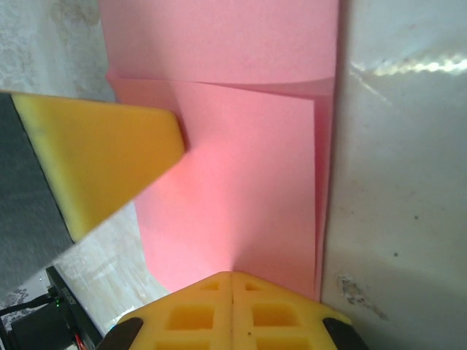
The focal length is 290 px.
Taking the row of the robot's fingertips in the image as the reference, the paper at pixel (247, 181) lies above it.
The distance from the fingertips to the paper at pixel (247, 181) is 3.9 centimeters.
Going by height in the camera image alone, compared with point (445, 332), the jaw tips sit higher.
